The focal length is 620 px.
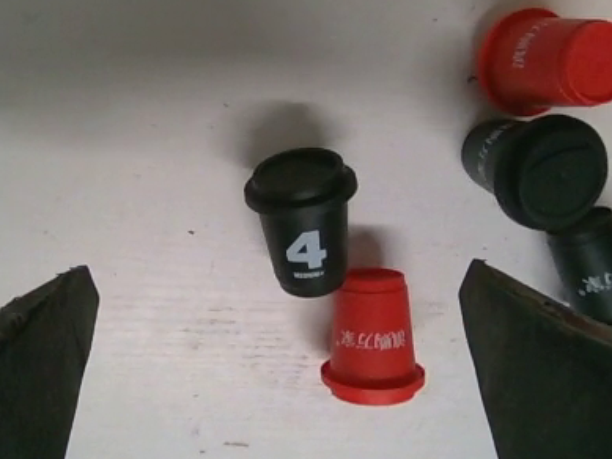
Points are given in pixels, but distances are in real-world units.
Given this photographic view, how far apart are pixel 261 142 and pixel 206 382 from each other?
0.308 ft

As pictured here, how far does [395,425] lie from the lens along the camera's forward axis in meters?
0.259

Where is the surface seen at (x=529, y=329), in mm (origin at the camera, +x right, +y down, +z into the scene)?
(36, 16, 107)

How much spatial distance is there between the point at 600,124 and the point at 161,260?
0.168 m

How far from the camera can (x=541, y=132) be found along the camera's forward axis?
7.45 inches

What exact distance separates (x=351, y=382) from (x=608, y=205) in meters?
0.122

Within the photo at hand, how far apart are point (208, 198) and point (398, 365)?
3.37 inches

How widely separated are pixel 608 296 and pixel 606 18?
0.098 m

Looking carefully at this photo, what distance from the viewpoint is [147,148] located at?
0.203m

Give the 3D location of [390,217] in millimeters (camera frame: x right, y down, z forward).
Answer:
(30, -5, 230)

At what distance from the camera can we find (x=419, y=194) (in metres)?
0.230

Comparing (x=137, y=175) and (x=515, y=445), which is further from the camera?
(x=137, y=175)

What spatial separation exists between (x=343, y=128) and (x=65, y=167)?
9.6 cm

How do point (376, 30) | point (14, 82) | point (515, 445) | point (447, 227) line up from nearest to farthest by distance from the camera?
point (515, 445) < point (14, 82) < point (376, 30) < point (447, 227)

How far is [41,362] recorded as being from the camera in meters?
0.109

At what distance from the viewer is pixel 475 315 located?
0.407ft

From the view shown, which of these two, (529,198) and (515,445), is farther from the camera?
(529,198)

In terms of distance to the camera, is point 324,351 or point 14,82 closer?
point 14,82

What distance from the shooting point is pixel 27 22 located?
0.182 metres

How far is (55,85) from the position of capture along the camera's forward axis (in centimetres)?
19.0

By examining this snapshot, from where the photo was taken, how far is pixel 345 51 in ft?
0.681

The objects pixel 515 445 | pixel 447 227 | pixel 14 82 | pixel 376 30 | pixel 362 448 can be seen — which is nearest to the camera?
pixel 515 445

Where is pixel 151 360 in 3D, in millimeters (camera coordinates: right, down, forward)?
(-57, 49, 227)
